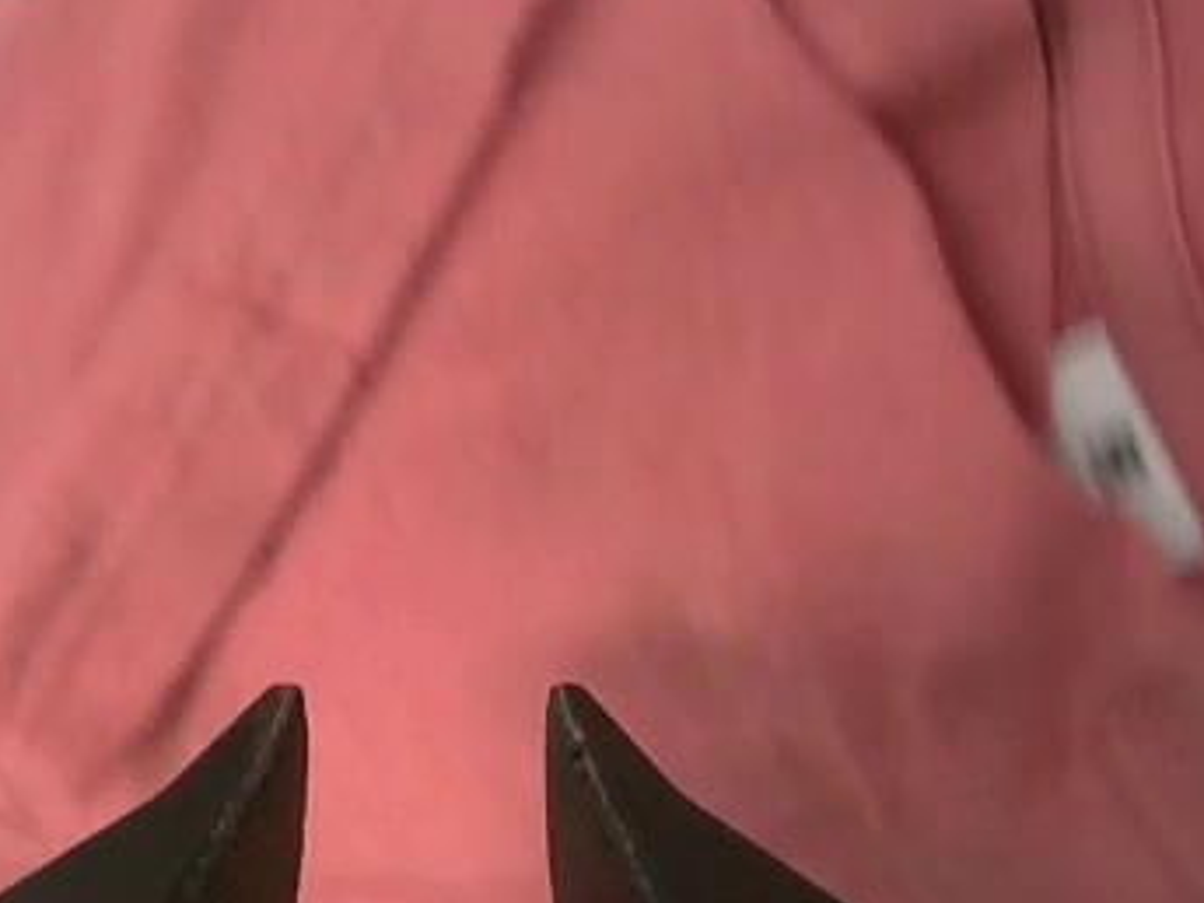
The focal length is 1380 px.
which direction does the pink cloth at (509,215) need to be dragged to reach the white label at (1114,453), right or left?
Right

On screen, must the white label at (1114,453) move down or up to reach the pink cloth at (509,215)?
Up

